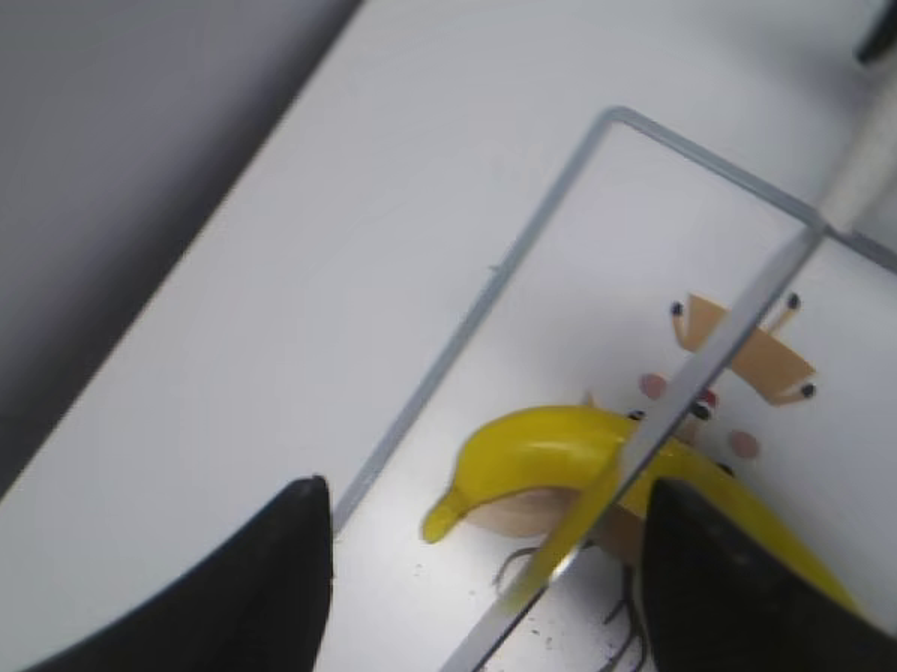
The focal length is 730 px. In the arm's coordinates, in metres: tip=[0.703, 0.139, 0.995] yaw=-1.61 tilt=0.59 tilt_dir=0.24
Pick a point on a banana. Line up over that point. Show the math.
Banana: pixel (560, 449)
Going straight down, the gripper lands at: (563, 514)
Error right in the picture ≈ 0.000 m
Error up in the picture ≈ 0.026 m
Picture right, in the arm's axes = (cos(yaw), sin(yaw)) = (cos(-1.61), sin(-1.61)) = (-0.039, -0.999)
Picture up, in the arm's axes = (-sin(yaw), cos(yaw)) = (0.999, -0.039)
Move = error right × picture right + error up × picture up = 0.000 × (-0.039, -0.999) + 0.026 × (0.999, -0.039) = (0.026, -0.001) m
Goal = tip + move = (0.703, 0.139) + (0.026, -0.001) = (0.729, 0.138) m
Distance to move = √(0.026² + (-0.001)²) = 0.026 m
Already lined up (within 0.02 m)? 0.026 ≥ 0.02, so no
